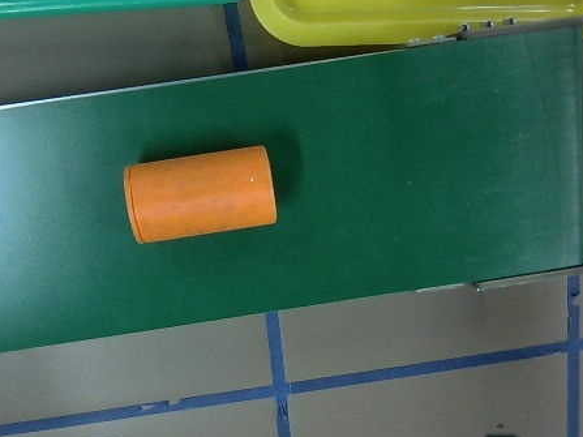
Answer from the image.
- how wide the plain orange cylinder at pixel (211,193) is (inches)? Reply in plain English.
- About 1.7 inches, judging by the image.
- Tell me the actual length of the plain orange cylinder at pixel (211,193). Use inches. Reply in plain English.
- About 3.1 inches, I think.
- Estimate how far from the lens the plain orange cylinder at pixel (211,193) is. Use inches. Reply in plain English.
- Estimated at 12.9 inches.
